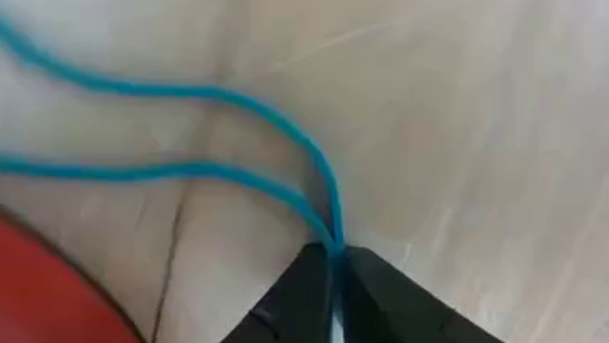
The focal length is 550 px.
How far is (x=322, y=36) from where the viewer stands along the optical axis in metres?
0.08

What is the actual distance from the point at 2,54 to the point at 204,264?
0.04 meters

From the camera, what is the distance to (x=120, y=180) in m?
0.08

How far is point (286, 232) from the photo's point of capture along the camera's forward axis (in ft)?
0.28

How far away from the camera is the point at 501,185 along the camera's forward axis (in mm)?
86

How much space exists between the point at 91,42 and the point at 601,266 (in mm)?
87

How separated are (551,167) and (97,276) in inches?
2.89

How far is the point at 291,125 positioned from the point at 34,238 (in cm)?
4.4

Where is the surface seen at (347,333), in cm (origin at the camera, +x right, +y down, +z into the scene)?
(0.7, 2.6, 8.8)

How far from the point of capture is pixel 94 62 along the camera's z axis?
0.08m

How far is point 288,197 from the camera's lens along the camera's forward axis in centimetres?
8.4

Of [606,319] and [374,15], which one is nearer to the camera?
[374,15]

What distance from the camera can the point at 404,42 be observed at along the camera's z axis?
7.7 cm

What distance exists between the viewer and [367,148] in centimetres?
8.2

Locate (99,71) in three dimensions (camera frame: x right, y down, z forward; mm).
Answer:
(-28, -14, 76)

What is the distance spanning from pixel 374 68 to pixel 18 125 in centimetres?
5.1

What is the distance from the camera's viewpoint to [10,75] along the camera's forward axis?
0.07 m

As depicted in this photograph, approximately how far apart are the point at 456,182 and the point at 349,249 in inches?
0.78

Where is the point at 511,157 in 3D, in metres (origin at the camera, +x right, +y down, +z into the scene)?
(0.031, -0.002, 0.084)

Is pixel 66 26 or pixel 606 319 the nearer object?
pixel 66 26
